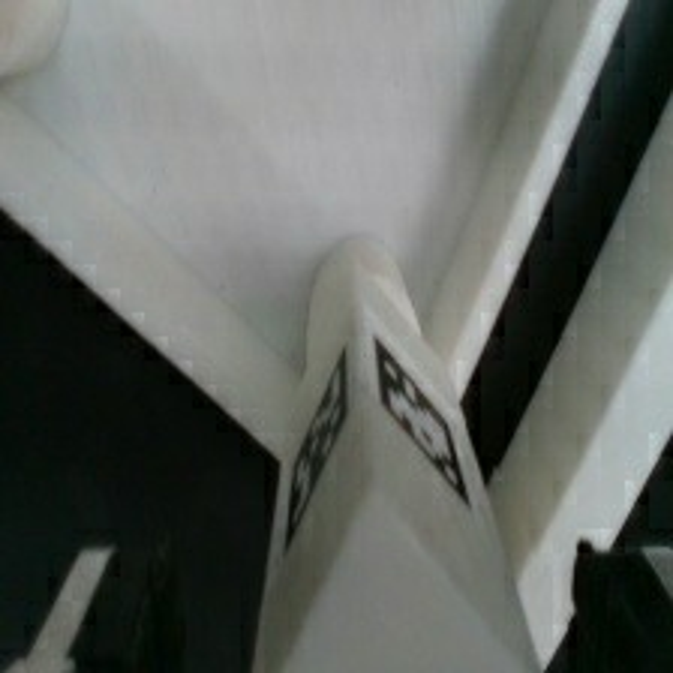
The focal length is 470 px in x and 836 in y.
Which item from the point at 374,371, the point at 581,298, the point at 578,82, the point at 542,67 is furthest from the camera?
the point at 581,298

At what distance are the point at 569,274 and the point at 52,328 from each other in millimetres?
169

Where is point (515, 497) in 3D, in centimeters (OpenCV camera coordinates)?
(5.8, 3.1, 16.0)

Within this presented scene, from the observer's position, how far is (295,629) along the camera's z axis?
63mm

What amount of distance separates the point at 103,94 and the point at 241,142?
0.131 ft

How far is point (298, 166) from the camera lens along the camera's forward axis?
0.145m

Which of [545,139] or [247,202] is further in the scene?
[247,202]

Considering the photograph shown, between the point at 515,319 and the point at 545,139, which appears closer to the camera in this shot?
the point at 545,139

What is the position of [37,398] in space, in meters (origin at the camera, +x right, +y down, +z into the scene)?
(-0.100, 0.012, 0.156)

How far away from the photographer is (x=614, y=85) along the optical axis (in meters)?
0.149

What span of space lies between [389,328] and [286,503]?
0.102 feet

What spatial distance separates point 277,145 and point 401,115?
3.8cm

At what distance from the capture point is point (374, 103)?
14.3cm

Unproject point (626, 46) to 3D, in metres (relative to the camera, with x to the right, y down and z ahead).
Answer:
(0.088, -0.049, 0.147)

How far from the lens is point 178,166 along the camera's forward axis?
0.470 ft

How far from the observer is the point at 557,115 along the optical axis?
11.8 cm

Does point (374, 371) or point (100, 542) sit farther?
point (100, 542)

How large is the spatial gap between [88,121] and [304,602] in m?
0.116

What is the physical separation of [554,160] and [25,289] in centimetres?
15.7

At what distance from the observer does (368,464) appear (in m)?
0.063

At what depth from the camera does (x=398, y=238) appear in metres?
0.151

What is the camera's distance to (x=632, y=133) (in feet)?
0.500

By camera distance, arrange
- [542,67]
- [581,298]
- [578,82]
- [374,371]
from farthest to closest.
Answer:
[581,298] → [542,67] → [578,82] → [374,371]
